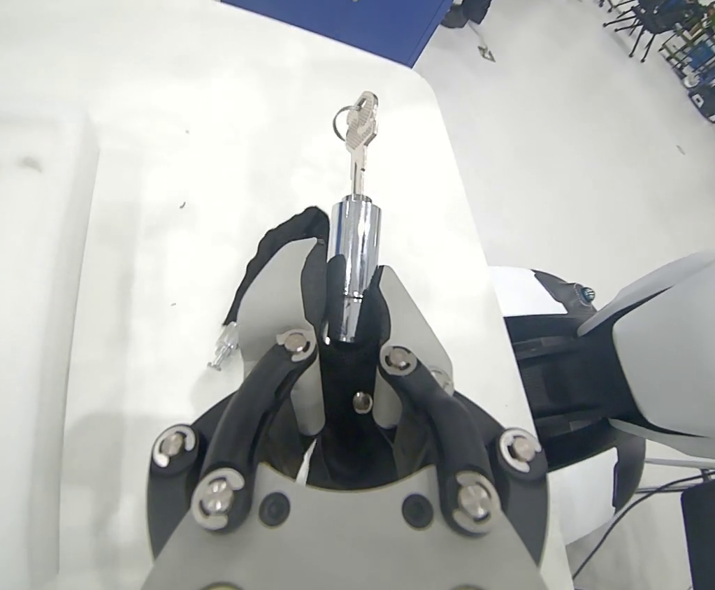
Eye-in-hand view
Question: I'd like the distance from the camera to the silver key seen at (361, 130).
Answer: 5.3 in.

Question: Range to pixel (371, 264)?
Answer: 4.6 in.

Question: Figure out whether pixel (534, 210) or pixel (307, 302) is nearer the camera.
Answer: Pixel (307, 302).

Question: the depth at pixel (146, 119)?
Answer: 11.4 in.

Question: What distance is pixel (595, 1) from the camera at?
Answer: 179.8 in.

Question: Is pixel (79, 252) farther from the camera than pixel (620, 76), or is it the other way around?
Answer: Pixel (620, 76).

